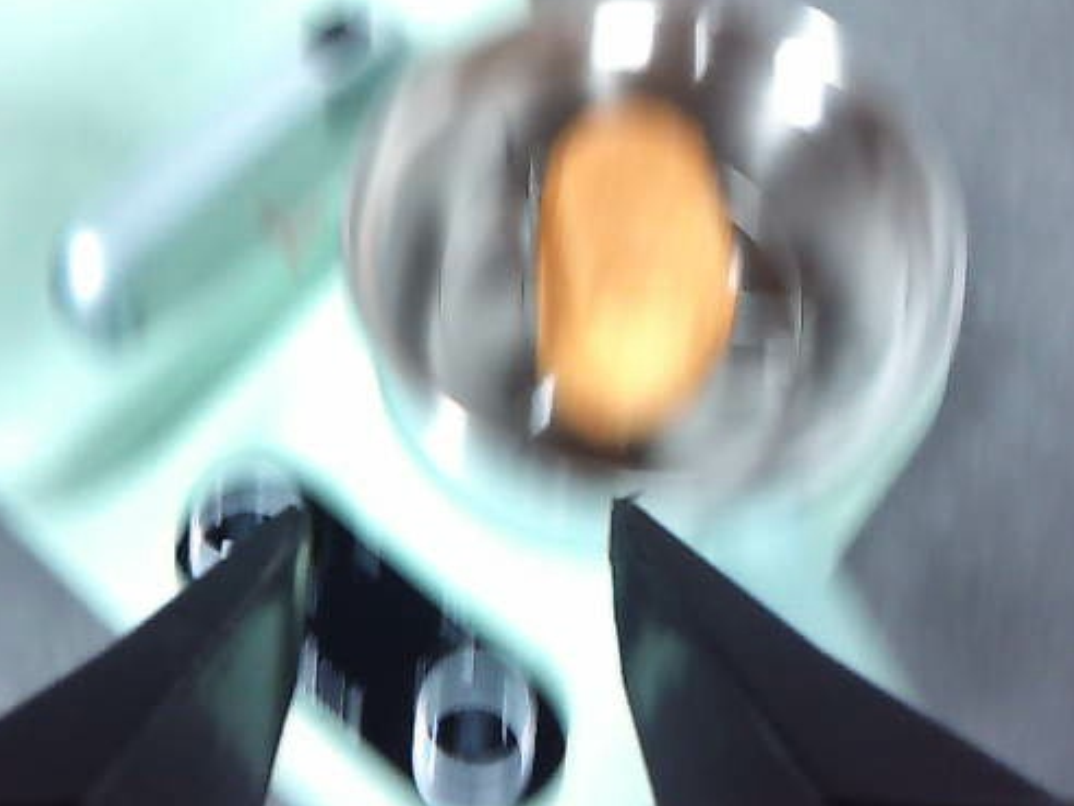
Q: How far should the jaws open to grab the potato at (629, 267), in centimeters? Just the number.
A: 5.3
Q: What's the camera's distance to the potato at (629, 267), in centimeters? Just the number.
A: 25.0
